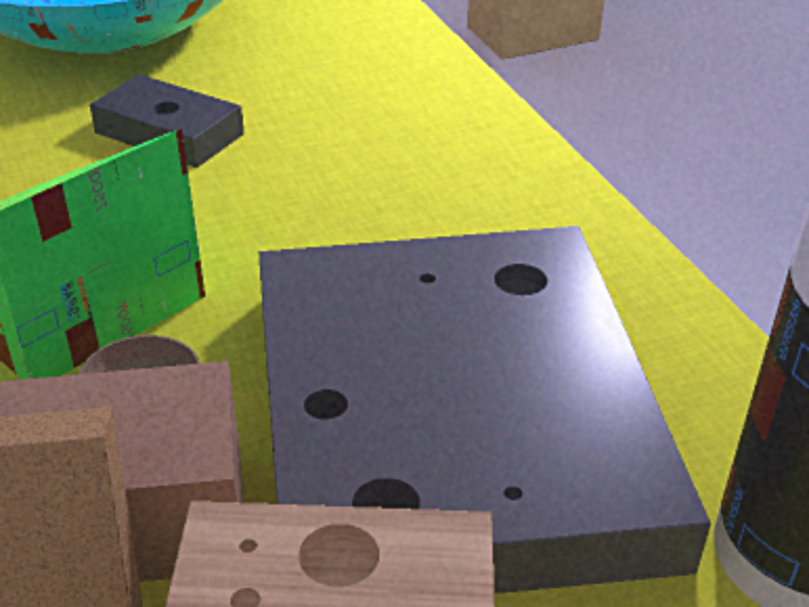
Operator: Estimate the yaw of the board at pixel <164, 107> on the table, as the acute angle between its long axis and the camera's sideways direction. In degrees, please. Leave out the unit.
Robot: 31
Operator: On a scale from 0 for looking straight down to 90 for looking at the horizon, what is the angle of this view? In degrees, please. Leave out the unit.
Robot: 52
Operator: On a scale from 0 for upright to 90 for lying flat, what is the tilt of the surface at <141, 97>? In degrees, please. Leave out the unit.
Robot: 90
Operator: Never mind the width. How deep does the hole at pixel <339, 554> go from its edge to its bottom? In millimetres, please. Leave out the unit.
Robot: 8
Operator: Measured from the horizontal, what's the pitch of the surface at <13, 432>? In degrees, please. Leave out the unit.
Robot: 22
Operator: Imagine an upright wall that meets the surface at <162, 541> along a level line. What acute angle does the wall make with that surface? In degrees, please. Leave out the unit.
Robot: 0
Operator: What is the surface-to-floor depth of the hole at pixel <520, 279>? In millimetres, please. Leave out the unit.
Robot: 9
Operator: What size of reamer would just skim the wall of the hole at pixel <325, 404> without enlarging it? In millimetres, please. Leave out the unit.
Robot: 17
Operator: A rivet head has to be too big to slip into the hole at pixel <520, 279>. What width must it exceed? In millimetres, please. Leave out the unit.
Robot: 23
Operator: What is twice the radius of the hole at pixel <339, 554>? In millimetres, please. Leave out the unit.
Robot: 23
